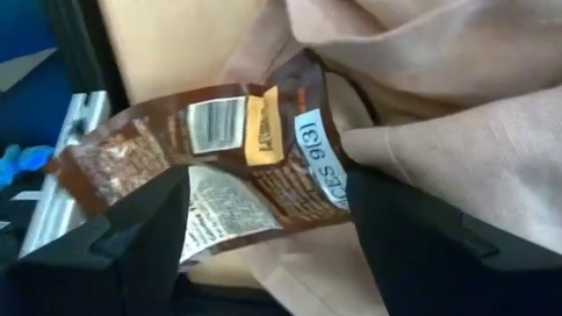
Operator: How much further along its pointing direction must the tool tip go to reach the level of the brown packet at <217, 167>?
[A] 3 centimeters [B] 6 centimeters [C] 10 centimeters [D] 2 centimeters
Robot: A
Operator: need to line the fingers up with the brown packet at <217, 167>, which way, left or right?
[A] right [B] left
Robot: B
